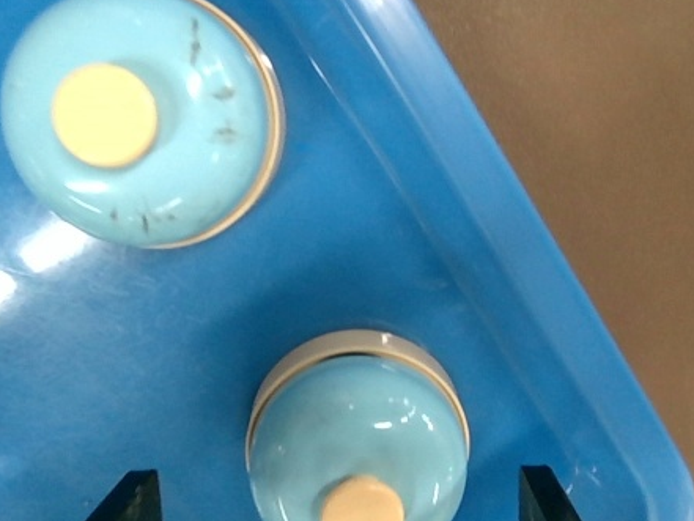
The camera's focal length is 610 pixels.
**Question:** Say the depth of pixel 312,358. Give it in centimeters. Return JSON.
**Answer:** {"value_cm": 16.8}

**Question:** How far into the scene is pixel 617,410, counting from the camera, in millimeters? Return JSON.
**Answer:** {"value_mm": 153}

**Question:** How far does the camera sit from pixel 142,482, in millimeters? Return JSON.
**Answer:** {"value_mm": 141}

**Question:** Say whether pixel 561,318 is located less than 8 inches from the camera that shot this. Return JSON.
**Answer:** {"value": true}

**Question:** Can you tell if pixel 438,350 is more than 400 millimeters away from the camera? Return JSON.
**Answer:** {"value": false}

